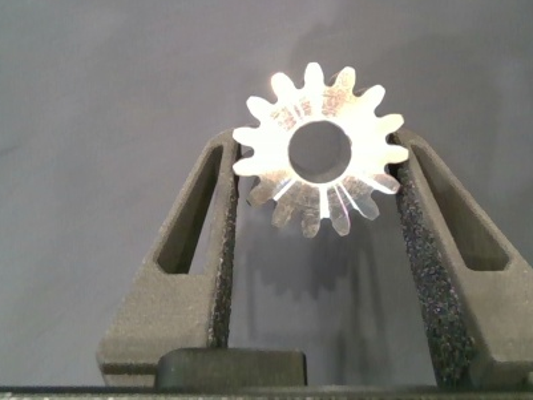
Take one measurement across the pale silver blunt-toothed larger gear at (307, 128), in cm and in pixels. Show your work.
Physical size ≈ 3.7 cm
Edges: (276, 75), (355, 209)
Size in pixels = √((355 - 276)² + (209 - 75)²) = 156 px
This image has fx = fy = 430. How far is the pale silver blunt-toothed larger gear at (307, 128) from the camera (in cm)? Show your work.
Distance = focal length × physical size / size in pixels = 430 × 3.7 / 156 = 10.2 cm
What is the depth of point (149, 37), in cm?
19.0
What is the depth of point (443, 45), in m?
0.18
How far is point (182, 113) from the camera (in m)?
0.19
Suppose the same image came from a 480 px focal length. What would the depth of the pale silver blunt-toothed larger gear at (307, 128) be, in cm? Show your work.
Distance = focal length × physical size / size in pixels = 480 × 3.7 / 156 = 11.4 cm
